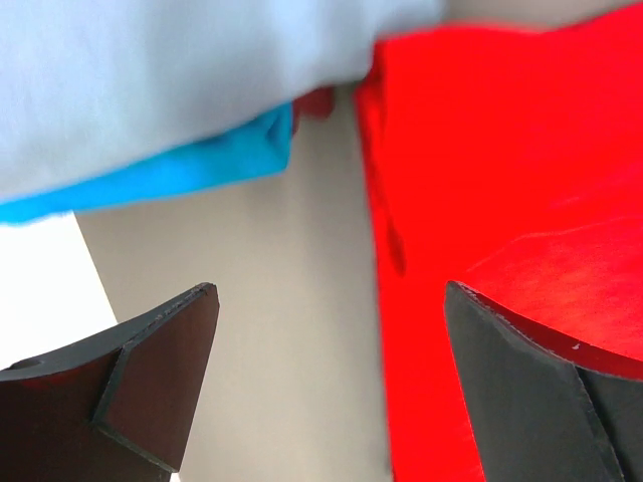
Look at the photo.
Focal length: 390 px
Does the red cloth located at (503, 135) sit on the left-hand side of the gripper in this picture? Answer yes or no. no
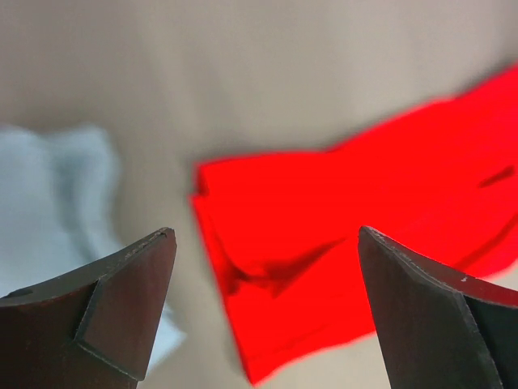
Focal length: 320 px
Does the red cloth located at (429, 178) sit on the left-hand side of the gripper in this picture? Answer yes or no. no
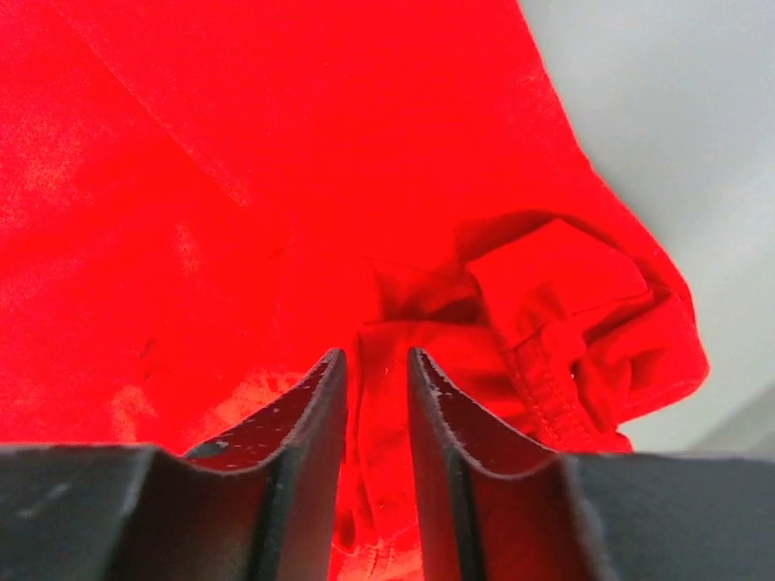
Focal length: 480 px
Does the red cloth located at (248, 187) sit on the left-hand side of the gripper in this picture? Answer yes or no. yes
